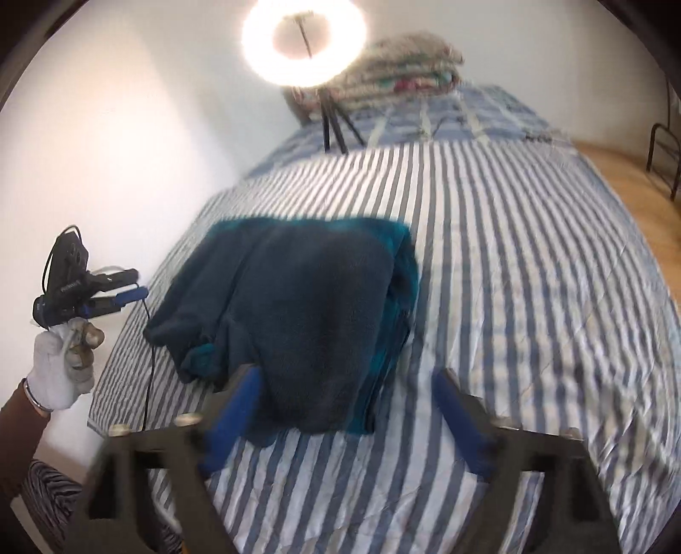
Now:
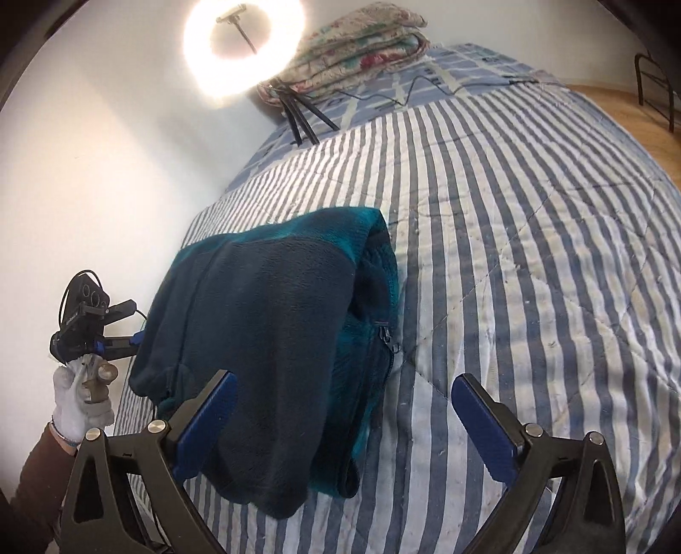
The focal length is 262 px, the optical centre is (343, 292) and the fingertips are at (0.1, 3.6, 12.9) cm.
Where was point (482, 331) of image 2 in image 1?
[473, 324]
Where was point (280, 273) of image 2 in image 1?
[338, 258]
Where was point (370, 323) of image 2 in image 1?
[397, 305]
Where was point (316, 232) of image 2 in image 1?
[370, 233]
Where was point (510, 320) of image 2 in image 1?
[495, 319]
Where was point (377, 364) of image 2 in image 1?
[398, 337]
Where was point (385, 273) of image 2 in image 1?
[410, 273]
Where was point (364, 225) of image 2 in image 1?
[400, 235]
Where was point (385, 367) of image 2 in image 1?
[402, 340]
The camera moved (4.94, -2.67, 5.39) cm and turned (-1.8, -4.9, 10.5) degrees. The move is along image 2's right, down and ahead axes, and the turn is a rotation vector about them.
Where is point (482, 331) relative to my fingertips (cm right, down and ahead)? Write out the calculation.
Match in image 1: (473, 324)
Lens distortion: too large to triangulate
Estimated depth ≈ 15.2 cm
Right of the camera ≈ 9.1 cm
Down from the camera ≈ 2.5 cm
Offset = (right, down, depth) - fingertips = (9.1, 2.5, 15.2) - (0.1, 3.6, 12.9) = (9.0, -1.1, 2.3) cm
If I closed now, would that point be between the fingertips? no
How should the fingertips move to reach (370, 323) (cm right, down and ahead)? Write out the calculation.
Match in image 1: (397, 305)
Lens distortion: small
Corrected for the turn = (397, 305) rotated by (1.8, 4.9, -10.5) degrees = (421, 285)
Shift in x = 421 - 370 = 51 px
Pixels from centre = 421 - 343 = 78 px
Depth = (focal length · move right - pixels from centre · move ahead) / shift = (262 · 4.94 - 78 · 5.39) / 51 = (1294.28 - 420.42) / 51 = 873.86 / 51 = 17.1 cm
Right of the camera = (x - centre x) · depth / focal length = (370 - 343) · 17.1 / 262 = 1.8 cm
Down from the camera = (y - centre y) · depth / focal length = (323 - 292) · 17.1 / 262 = 2.0 cm
Offset = (right, down, depth) - fingertips = (1.8, 2.0, 17.1) - (0.1, 3.6, 12.9) = (1.7, -1.6, 4.2) cm
If I closed now, would that point be between the fingertips? no
